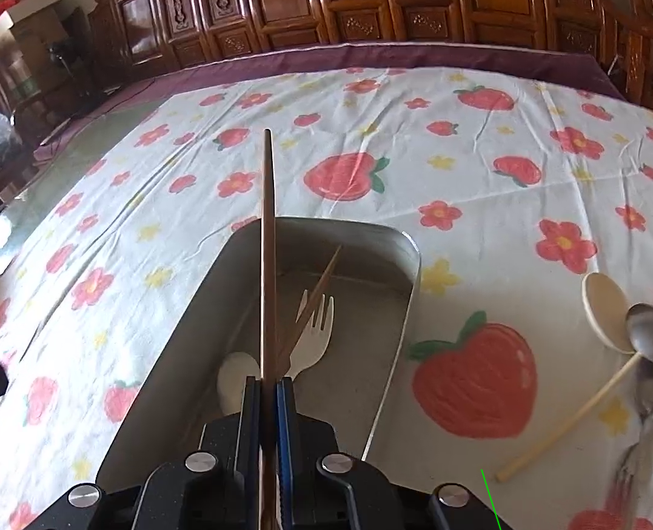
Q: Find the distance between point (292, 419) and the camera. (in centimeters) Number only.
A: 9.4
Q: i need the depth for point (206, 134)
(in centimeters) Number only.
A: 48.7
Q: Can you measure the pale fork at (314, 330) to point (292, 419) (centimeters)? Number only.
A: 13.5
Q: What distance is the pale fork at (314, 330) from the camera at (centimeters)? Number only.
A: 22.9
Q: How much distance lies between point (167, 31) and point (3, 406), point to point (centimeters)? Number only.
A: 154.2
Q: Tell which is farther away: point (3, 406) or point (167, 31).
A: point (167, 31)
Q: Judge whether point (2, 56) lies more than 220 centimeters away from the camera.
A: no
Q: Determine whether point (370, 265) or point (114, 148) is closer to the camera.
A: point (370, 265)
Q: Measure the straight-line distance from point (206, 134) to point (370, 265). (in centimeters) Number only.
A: 36.3
